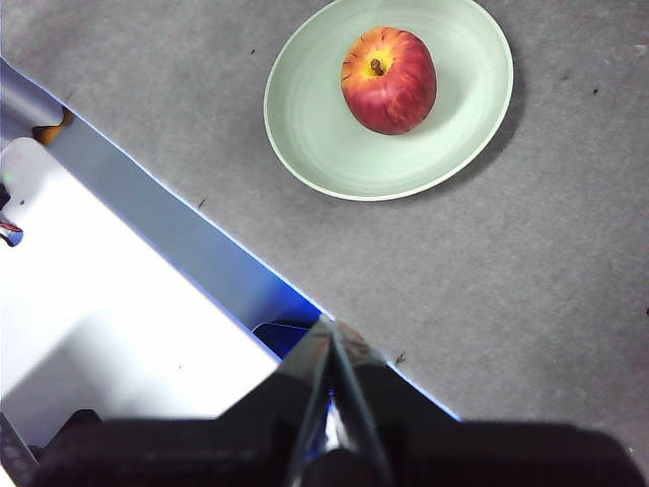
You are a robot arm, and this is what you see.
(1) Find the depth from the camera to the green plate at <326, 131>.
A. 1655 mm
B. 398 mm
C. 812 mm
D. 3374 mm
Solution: B
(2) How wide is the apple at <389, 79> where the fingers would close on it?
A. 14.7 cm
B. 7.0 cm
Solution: B
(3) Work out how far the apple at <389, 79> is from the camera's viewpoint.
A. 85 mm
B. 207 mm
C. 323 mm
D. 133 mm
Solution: C
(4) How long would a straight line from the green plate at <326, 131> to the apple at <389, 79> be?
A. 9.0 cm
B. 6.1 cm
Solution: A
